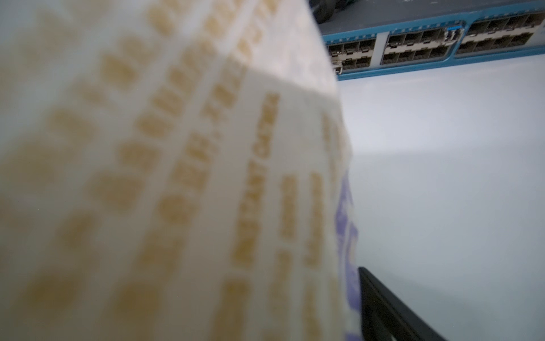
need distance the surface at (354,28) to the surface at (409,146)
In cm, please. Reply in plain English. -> The surface at (409,146) lies at a distance from the surface at (354,28) of about 11.0 centimeters.
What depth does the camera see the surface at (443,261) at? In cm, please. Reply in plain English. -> The distance from the camera to the surface at (443,261) is 9.8 centimeters.
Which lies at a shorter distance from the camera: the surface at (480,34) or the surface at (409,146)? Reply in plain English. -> Between the surface at (480,34) and the surface at (409,146), the one more in the foreground is the surface at (409,146).
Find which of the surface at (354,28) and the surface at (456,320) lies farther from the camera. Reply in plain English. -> Looking at the surface at (354,28) and the surface at (456,320), the one further back is the surface at (354,28).
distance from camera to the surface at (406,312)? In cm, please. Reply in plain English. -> The z-distance from the camera to the surface at (406,312) is 5.4 centimeters.
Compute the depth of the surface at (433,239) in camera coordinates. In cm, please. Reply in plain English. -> The surface at (433,239) sits 10.5 centimeters from the camera.
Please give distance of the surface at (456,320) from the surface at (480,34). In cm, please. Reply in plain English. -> As the crow flies, the surface at (456,320) to the surface at (480,34) is 22.3 centimeters.
